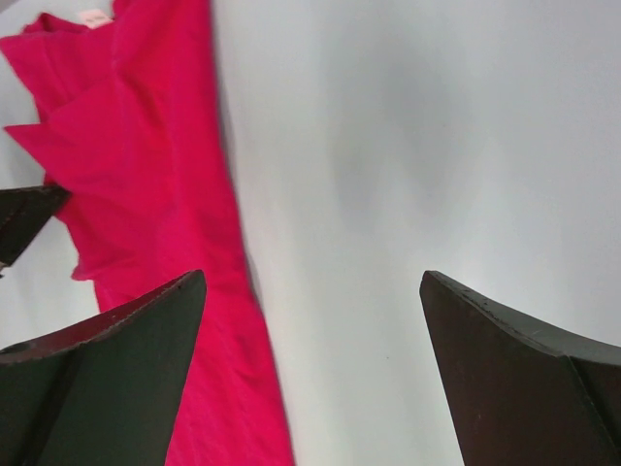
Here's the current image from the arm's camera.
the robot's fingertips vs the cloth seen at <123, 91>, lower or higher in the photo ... lower
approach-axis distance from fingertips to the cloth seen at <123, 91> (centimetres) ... 18.1
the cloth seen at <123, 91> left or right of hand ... left
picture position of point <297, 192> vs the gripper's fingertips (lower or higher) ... higher
